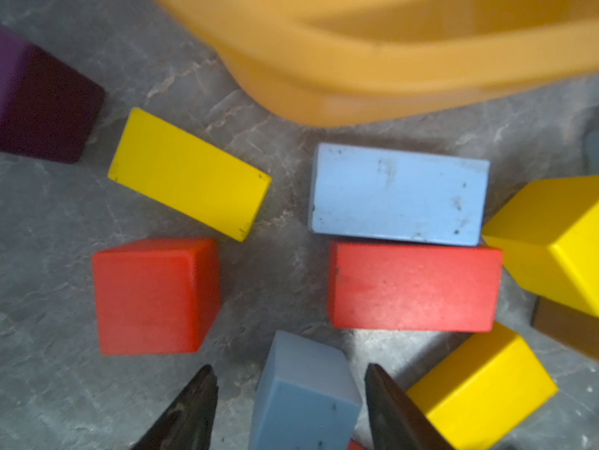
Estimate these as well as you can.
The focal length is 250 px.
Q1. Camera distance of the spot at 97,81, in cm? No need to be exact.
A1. ~9cm

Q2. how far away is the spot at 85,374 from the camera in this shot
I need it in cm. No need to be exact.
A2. ~10cm

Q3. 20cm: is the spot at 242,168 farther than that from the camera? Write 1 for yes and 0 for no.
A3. 0

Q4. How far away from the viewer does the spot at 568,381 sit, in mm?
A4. ~117mm

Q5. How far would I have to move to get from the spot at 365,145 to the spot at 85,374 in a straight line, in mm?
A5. ~145mm

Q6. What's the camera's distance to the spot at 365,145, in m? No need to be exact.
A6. ~0.10m

